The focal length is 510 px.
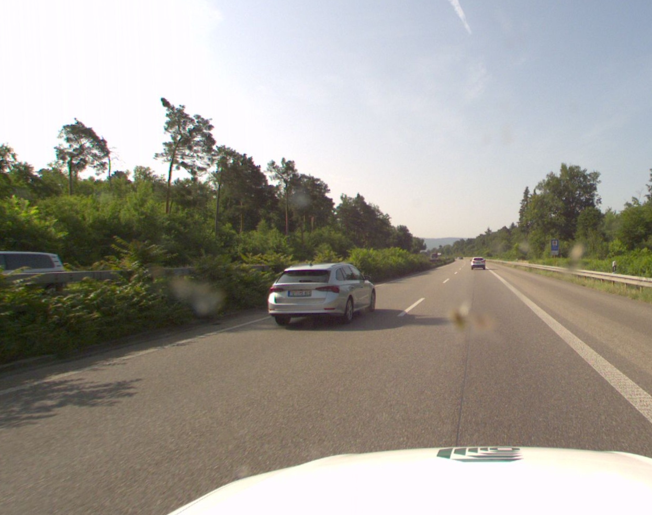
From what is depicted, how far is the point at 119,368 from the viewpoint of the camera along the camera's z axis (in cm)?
862

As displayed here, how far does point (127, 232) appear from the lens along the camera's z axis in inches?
2141

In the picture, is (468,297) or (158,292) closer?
(158,292)

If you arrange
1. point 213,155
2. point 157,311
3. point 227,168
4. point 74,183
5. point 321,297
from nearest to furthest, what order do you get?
1. point 321,297
2. point 157,311
3. point 213,155
4. point 227,168
5. point 74,183

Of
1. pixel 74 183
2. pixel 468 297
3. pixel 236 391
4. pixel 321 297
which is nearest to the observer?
pixel 236 391

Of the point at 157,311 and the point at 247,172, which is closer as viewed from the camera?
the point at 157,311

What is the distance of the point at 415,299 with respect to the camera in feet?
60.7

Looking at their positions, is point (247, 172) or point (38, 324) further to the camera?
point (247, 172)

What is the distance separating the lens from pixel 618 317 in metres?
10.9

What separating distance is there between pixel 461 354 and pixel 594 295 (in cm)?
1232

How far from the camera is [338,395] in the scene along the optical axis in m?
5.84

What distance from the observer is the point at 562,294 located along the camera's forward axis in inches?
725

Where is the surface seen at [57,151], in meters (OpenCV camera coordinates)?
(-33.28, -13.82, 79.80)

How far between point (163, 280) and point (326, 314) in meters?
6.09

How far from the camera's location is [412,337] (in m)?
9.65

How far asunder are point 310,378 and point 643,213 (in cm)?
7883

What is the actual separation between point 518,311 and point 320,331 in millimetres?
5820

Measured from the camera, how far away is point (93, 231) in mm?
52558

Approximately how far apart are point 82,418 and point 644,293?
15517 mm

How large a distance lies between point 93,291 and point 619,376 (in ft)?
32.1

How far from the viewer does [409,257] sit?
52.5 metres

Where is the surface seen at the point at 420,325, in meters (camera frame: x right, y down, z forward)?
(2.19, 1.52, 11.40)

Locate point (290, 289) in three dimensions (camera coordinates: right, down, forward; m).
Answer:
(-0.54, 0.60, 10.20)
